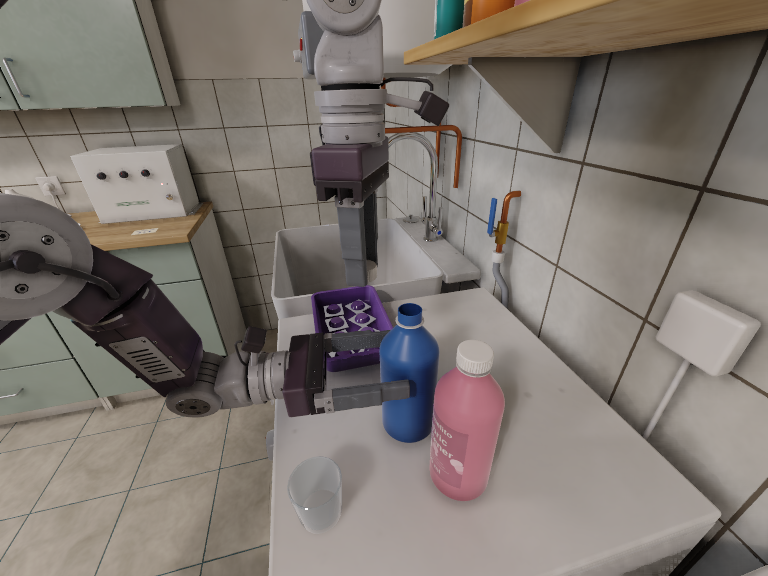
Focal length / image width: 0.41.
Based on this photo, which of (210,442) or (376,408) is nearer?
(376,408)

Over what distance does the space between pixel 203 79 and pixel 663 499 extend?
1.996 metres

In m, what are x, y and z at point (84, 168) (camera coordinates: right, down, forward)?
(-1.197, -0.477, 1.336)

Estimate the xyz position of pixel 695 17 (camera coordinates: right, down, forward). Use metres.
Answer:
(0.256, -0.222, 0.275)

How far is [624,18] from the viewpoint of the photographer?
0.271 m

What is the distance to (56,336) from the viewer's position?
1399 millimetres

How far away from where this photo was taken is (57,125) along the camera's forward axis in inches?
57.27

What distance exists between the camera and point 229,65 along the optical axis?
150.4cm

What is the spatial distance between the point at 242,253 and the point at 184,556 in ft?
4.475

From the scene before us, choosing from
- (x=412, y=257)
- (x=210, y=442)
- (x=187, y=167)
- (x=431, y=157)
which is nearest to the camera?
(x=431, y=157)

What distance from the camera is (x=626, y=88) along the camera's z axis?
0.493m

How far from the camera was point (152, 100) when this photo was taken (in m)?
1.321

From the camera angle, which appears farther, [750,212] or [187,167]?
[187,167]

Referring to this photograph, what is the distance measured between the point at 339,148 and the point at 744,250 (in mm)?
472

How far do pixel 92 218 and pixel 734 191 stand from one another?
2.092 meters

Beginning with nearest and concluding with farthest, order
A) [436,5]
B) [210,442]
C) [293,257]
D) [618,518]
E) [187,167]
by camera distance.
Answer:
[618,518] → [436,5] → [293,257] → [210,442] → [187,167]

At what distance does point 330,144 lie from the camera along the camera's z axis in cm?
32.4

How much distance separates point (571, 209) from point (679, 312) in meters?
0.265

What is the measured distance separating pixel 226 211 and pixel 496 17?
5.728 ft

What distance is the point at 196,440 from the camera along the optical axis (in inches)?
58.74

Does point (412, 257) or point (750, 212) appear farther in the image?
point (412, 257)

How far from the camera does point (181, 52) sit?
4.734 ft

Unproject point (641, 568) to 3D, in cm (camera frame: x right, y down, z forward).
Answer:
(34.0, 37.1, 44.2)
